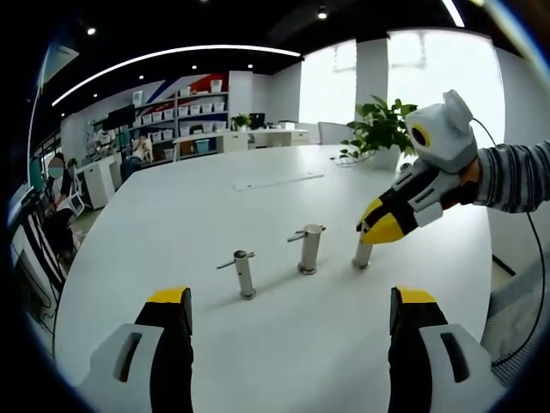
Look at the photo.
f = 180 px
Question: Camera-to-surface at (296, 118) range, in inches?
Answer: 172.4

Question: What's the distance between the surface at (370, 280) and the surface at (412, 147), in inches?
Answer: 30.3

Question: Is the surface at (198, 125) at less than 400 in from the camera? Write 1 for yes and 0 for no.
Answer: 1

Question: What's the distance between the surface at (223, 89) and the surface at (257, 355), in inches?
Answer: 227.1

